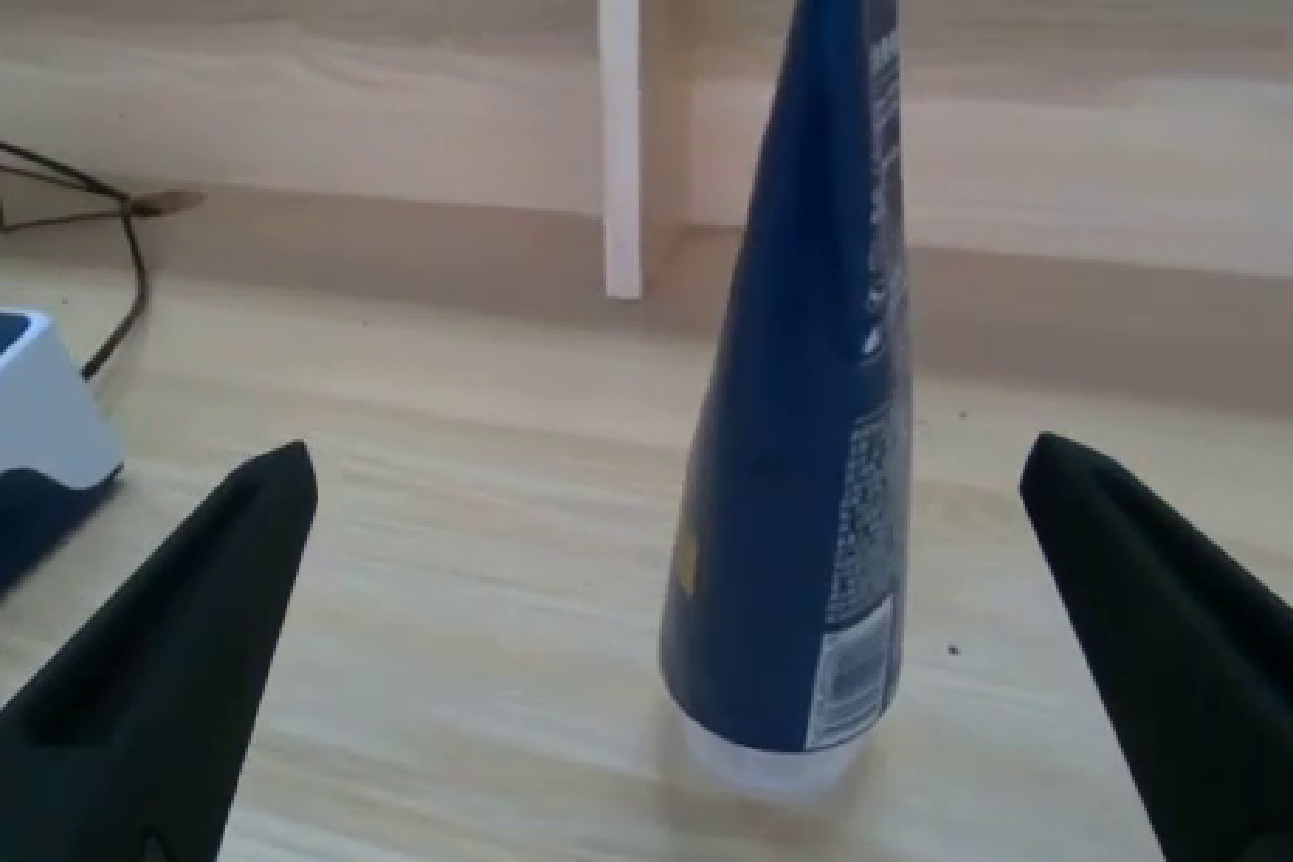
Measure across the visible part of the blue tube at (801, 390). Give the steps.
Actual span ≈ 3.3 cm
Opposite edges: (711, 377), (911, 406)
Span in pixels = sqrt((911 - 711)^2 + (406 - 377)^2) = 202 px
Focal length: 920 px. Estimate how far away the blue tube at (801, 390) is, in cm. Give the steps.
Depth = focal length * actual span / span in pixels = 920 * 3.3 / 202 = 15.0 cm
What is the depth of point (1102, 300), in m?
0.40
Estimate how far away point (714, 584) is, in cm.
17.7
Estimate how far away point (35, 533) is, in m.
0.30
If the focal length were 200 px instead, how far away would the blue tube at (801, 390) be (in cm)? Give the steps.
Depth = focal length * actual span / span in pixels = 200 * 3.3 / 202 = 3.3 cm
